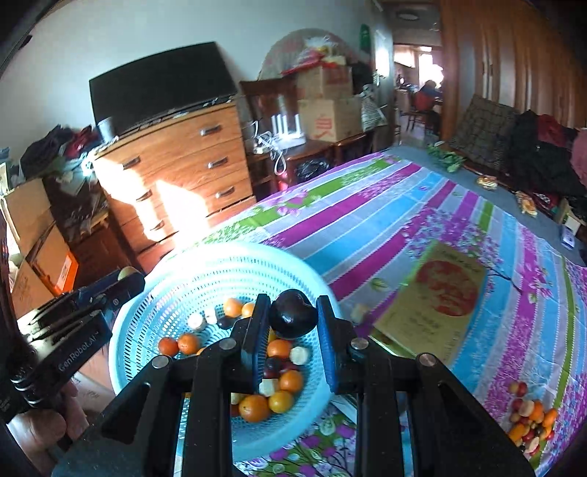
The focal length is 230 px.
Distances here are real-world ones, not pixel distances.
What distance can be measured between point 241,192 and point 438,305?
1195 mm

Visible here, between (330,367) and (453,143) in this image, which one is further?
(453,143)

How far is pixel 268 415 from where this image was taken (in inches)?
9.62

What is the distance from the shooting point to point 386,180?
30.84 inches

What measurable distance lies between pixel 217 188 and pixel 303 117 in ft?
2.86

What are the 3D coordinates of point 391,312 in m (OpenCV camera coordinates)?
(0.132, 0.091, 0.272)

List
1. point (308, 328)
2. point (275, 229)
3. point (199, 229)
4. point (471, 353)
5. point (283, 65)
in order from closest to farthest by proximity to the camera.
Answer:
point (308, 328) → point (471, 353) → point (275, 229) → point (199, 229) → point (283, 65)

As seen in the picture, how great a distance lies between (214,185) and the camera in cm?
114.3

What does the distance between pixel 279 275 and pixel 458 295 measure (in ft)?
0.98

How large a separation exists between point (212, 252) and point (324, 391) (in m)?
0.29

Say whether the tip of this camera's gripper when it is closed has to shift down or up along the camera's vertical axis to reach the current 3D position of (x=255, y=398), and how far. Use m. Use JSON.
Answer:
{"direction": "down", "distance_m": 0.178}

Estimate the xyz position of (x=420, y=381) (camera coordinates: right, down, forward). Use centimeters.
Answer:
(4.3, 4.7, 5.7)

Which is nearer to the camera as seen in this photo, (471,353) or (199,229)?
(471,353)

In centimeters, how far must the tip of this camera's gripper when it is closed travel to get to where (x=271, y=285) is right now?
27.1

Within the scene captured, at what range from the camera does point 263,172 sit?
4.659 feet

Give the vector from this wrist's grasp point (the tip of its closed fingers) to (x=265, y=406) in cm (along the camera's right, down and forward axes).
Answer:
(-3.9, 18.6, 12.0)

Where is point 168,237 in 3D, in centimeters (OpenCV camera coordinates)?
(-67.4, -3.8, 108.6)

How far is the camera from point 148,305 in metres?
0.33

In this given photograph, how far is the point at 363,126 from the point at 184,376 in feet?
6.60

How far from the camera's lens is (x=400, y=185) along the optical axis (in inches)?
29.73

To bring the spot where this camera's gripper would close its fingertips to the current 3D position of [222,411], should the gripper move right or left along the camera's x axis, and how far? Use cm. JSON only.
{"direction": "left", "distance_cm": 2.1}

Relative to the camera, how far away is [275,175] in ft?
4.61

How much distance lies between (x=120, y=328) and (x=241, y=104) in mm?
1536

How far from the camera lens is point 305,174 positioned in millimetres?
1427

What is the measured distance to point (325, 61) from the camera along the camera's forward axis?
1.22 meters

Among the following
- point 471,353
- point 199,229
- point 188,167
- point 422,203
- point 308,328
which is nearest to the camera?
point 308,328

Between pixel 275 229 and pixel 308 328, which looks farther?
pixel 275 229
